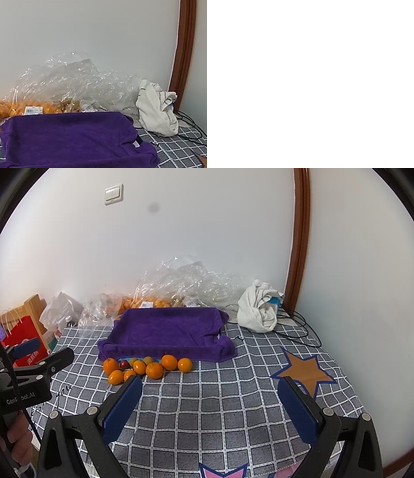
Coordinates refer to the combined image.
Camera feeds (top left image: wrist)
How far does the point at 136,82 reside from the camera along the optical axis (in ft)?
2.401

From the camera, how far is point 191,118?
0.751 m

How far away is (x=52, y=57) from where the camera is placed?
0.604 metres

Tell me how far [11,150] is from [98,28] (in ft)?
1.622

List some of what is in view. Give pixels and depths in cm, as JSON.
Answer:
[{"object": "purple-towel-lined tray", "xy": [71, 142], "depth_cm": 43.7}]

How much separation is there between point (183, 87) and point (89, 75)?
1.516ft

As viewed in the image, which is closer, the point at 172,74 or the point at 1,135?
the point at 1,135

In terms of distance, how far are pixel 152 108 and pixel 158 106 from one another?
0.063 feet

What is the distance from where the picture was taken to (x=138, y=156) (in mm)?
380

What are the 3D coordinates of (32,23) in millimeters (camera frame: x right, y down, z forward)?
(-214, -209, 544)

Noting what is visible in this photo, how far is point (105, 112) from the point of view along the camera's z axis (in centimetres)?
55.1

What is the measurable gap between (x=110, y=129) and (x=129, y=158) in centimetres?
15.9

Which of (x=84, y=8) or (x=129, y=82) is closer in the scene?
(x=84, y=8)

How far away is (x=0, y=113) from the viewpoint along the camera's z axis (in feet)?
1.638

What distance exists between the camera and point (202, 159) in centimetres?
45.6

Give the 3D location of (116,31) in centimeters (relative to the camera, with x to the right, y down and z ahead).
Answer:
(5.5, -19.9, 67.3)

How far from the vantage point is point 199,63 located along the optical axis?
0.729 meters

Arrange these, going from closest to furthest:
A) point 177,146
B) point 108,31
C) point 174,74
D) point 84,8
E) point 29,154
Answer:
point 29,154
point 177,146
point 84,8
point 108,31
point 174,74
